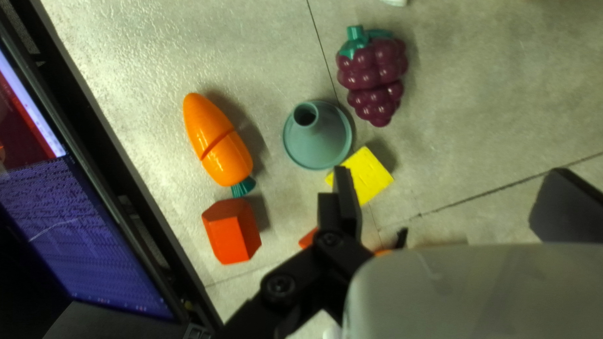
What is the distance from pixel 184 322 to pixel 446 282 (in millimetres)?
289

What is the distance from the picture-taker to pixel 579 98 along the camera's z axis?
275 mm

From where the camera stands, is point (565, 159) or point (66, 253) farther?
point (66, 253)

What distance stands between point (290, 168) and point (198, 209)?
0.285 ft

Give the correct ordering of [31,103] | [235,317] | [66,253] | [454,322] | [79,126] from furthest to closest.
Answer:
[66,253]
[79,126]
[31,103]
[235,317]
[454,322]

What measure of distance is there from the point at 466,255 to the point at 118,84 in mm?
255

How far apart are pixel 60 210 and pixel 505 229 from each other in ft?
1.327

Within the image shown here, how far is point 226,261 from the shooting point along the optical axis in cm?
26.6

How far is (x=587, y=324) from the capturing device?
0.063 metres

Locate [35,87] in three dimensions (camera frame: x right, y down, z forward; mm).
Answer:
(-180, -56, 227)

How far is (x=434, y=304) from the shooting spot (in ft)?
0.223

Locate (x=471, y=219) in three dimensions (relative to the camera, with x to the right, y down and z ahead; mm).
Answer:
(156, 44, 308)

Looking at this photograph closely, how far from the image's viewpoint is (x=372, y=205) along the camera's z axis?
29.6 cm

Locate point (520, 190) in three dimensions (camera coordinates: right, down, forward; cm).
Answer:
(19.6, 1.7, 30.1)

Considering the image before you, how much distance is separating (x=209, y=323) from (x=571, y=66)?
38.9cm

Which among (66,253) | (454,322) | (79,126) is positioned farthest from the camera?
(66,253)

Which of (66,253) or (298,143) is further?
(66,253)

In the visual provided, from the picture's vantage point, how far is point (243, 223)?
26.0cm

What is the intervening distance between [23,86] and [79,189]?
82mm

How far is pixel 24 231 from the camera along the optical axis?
363 millimetres

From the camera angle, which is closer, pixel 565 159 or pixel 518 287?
pixel 518 287

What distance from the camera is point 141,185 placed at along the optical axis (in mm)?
276

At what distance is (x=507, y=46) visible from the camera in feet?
0.841
